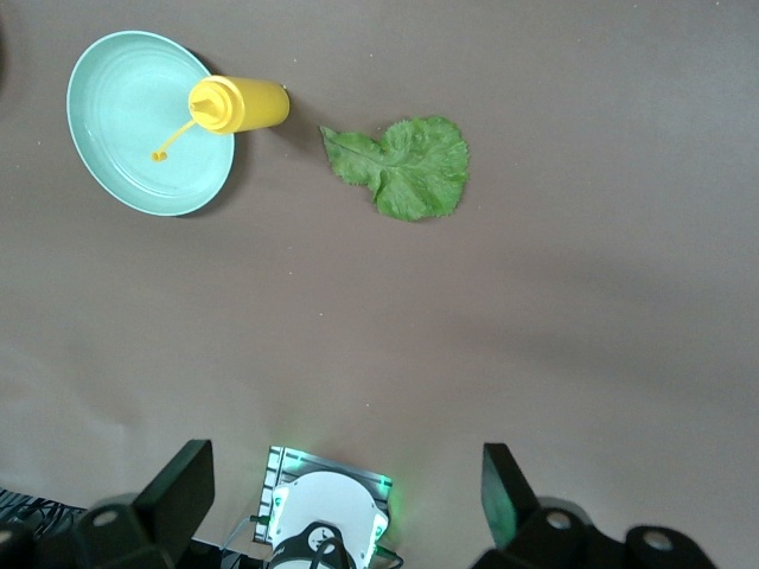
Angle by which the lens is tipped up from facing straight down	23 deg
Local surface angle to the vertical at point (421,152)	85 deg
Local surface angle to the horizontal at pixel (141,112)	2 deg
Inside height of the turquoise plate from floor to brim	0.020 m
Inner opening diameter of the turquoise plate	0.184 m
